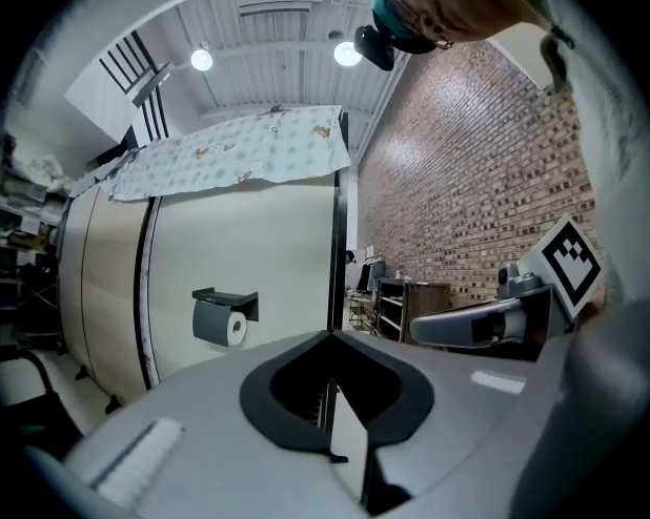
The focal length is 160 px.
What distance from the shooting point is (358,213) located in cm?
521.4

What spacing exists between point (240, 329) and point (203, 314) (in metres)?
0.11

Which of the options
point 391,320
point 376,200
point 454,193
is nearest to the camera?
point 454,193

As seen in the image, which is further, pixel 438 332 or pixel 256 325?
pixel 256 325

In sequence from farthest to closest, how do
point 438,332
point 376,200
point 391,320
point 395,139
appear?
point 376,200
point 395,139
point 391,320
point 438,332

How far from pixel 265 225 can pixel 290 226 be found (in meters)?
0.09

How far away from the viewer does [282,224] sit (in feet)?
1.60

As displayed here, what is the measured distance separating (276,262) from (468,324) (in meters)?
0.47

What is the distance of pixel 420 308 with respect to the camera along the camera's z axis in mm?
1520

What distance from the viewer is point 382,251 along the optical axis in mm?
3482

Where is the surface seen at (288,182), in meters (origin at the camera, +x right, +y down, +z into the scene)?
(-0.125, -0.265, 0.503)

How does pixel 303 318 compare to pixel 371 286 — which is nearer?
pixel 303 318

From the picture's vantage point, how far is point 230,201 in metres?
0.52

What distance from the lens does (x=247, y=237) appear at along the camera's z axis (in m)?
0.50

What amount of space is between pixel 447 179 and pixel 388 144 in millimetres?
2374

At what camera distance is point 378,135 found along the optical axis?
12.354 feet

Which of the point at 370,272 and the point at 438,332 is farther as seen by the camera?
the point at 370,272

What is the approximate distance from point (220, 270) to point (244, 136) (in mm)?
570

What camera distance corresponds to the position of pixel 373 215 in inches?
159.79

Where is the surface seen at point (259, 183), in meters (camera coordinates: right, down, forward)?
(-0.237, -0.274, 0.513)

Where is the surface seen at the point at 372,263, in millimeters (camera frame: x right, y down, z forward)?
(941, 74, 3039)

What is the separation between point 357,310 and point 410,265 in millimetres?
1441

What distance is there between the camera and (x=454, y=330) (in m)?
0.10
